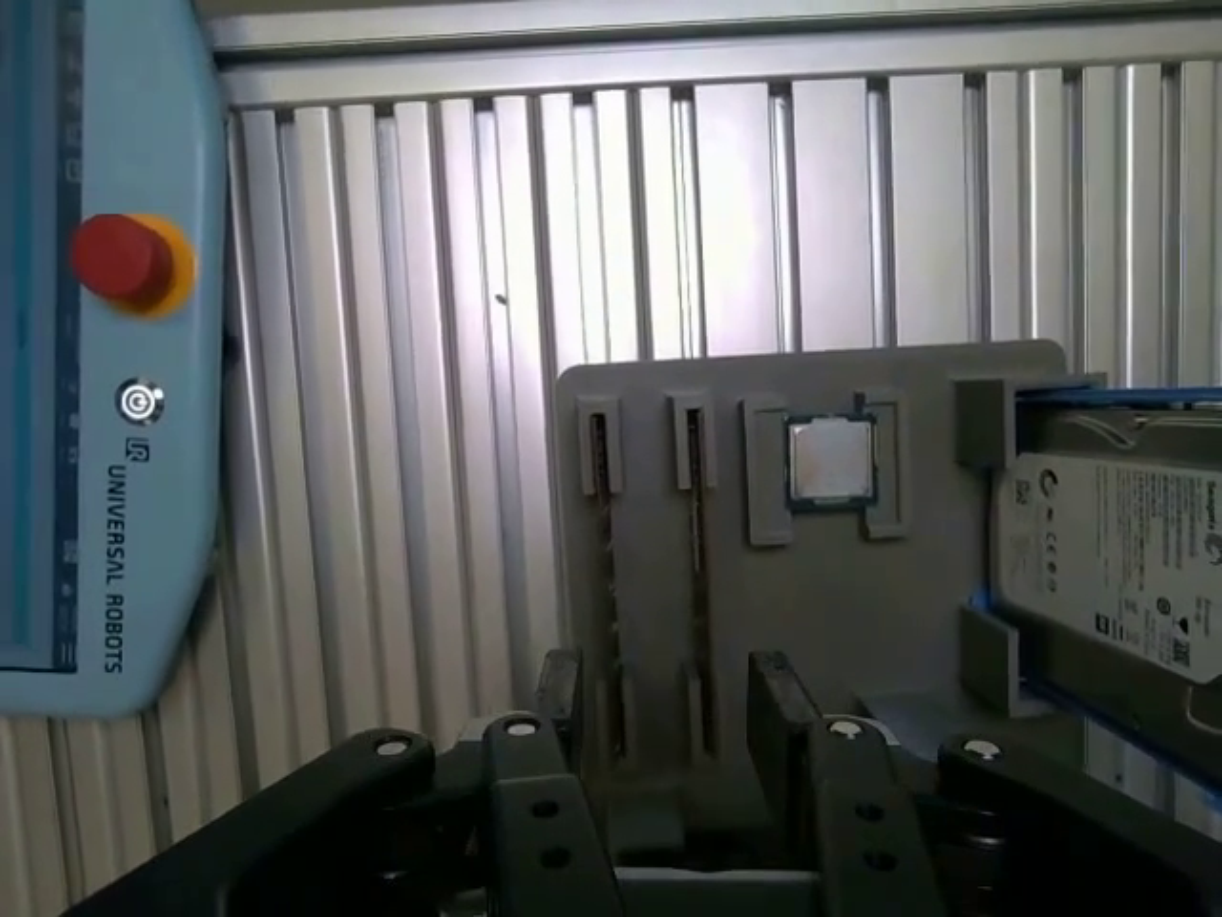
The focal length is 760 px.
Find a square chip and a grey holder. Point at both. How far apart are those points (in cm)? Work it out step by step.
Square chip: at (835, 461), depth ≈ 29.4 cm
Grey holder: at (898, 383), depth ≈ 30.2 cm
Difference across the image ≈ 4.2 cm
Depth difference = 30.2 − 29.4 = 0.8 cm
Distance = √(difference across the image² + depth difference²) = √(4.2² + 0.8²) = 4.3 cm
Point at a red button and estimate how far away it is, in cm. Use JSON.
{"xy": [125, 258], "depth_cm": 25.2}
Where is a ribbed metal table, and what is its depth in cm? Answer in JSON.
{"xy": [422, 383], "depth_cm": 30.9}
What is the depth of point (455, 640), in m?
0.32
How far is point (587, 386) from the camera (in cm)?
30.1
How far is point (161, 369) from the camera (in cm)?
27.4
